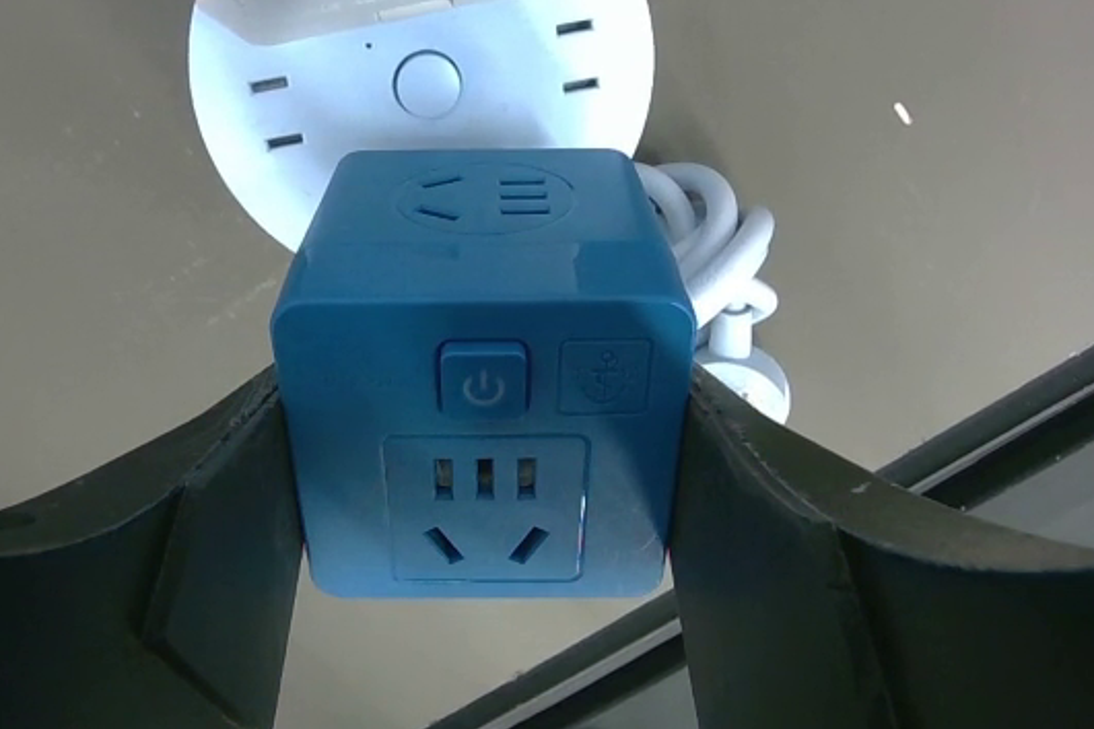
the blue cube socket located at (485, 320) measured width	0.058 m.
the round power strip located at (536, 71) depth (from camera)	0.175 m.
